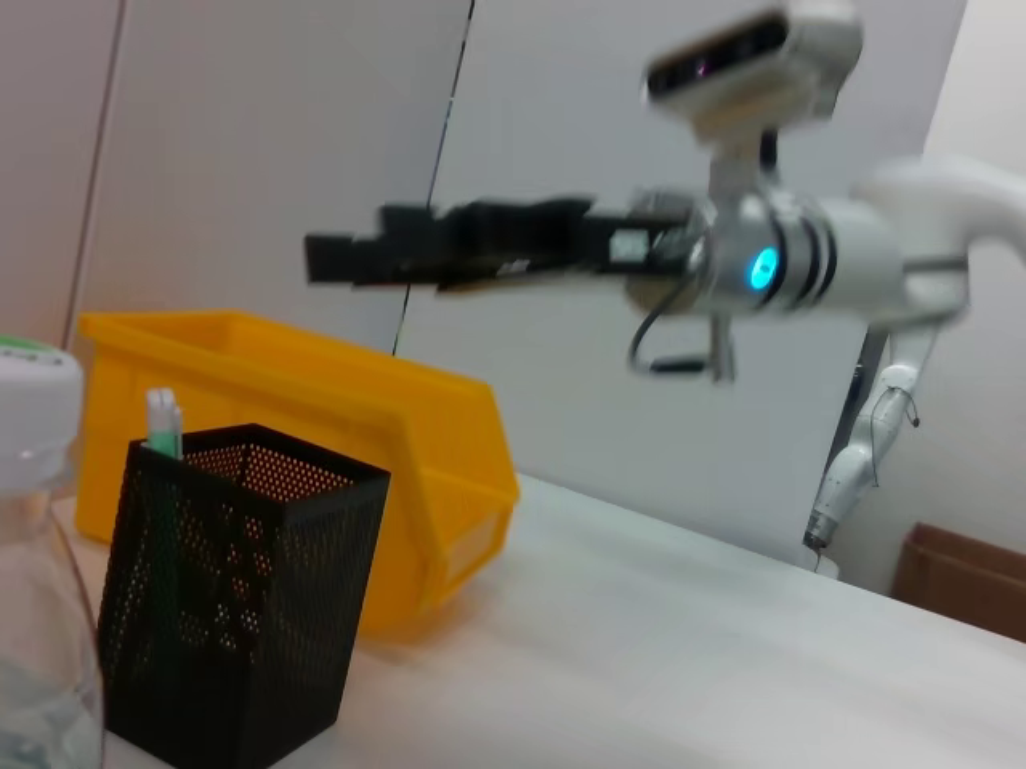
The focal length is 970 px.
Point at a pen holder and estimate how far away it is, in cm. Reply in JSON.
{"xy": [247, 537], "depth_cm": 33.5}
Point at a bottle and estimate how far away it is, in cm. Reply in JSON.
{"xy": [52, 708], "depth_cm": 16.5}
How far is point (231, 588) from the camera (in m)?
0.339
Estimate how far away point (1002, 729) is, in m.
0.572
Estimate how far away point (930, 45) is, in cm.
76.1
